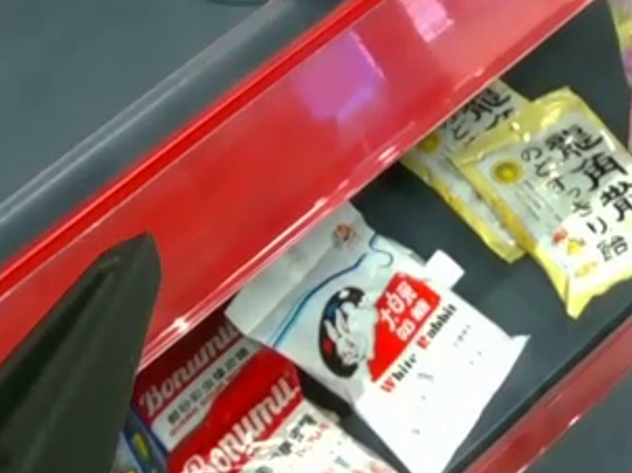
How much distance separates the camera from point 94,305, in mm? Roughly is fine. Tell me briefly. From the lens, point 94,305 is about 107 mm away.
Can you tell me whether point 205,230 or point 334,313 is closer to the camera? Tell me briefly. Of point 205,230 and point 334,313, the shallower in depth is point 205,230.
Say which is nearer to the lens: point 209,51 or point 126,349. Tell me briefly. Of point 209,51 and point 126,349, nearest the camera position is point 126,349.
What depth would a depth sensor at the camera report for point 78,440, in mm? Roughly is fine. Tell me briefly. Point 78,440 has a depth from the camera of 94 mm.
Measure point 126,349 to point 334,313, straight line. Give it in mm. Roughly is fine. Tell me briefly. The distance separating point 126,349 and point 334,313 is roughly 441 mm.
